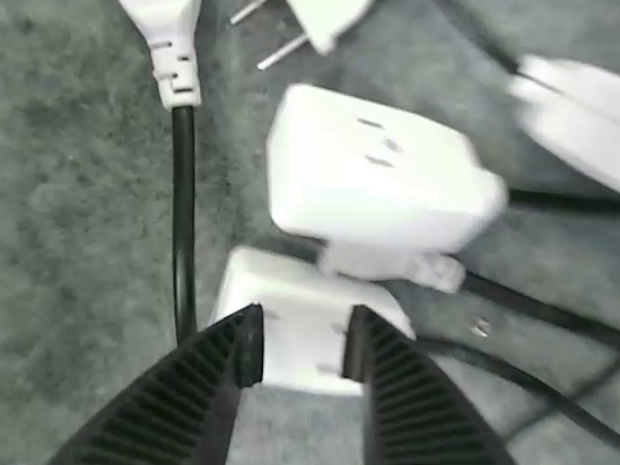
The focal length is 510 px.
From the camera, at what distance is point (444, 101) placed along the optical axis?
0.148 meters

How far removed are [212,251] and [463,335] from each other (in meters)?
0.085

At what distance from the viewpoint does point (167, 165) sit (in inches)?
5.78

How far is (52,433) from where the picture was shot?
16.2 cm

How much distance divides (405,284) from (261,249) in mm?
47

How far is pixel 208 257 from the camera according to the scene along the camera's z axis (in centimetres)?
15.5

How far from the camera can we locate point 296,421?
172mm

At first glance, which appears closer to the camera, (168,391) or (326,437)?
(168,391)

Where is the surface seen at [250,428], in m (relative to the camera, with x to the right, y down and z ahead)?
(-0.020, 0.065, 0.170)

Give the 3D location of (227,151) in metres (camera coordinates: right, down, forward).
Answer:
(-0.024, -0.023, 0.148)

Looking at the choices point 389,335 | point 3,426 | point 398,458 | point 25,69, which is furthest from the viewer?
point 3,426

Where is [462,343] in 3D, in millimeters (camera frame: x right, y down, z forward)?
(50, 36, 170)

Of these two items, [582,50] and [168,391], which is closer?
[168,391]

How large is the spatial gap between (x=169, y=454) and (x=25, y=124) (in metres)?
0.103

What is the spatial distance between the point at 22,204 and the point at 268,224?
70 millimetres

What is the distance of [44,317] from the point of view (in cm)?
15.0

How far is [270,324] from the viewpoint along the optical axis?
5.35 inches

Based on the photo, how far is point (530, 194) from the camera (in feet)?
0.512

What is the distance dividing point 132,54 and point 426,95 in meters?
0.082

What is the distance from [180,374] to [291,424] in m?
0.083

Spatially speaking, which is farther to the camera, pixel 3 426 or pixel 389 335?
pixel 3 426

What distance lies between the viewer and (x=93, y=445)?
0.081m

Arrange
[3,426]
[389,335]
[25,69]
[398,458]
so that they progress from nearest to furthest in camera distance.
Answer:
[398,458], [389,335], [25,69], [3,426]
